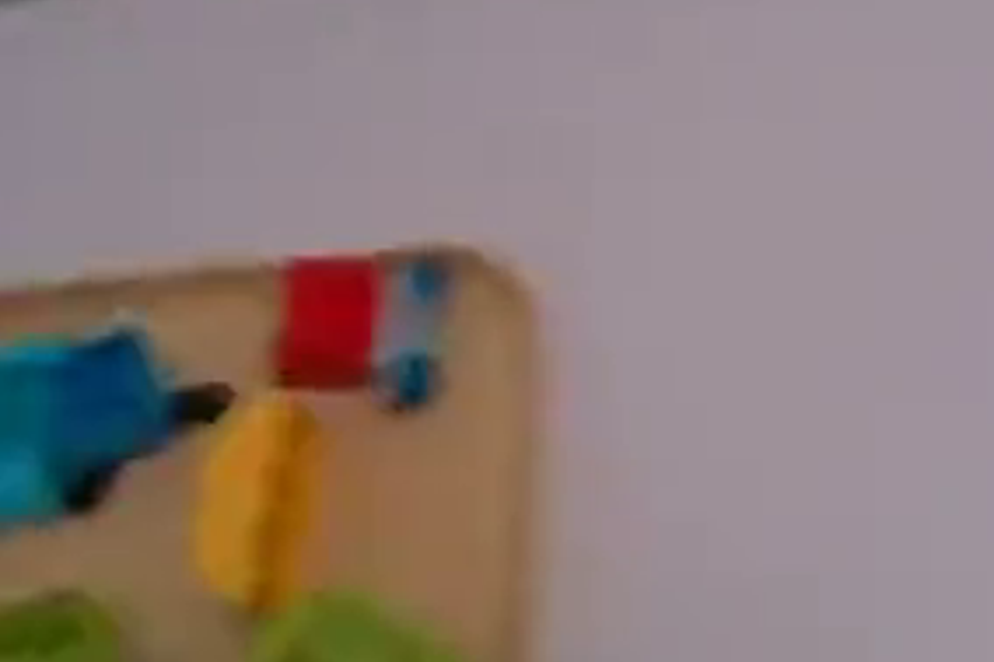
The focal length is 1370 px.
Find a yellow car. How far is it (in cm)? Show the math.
Position in the image: (264, 457)
Opposite edges: (237, 605), (272, 394)
Apparent span = √((272 − 237)² + (605 − 394)²) = 214 px
Real span ≈ 6.2 cm
Distance from the camera = focal length × real span / apparent span = 1370 × 6.2 / 214 = 39.7 cm
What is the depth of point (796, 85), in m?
0.465
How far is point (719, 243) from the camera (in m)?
0.439
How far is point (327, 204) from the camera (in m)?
0.472
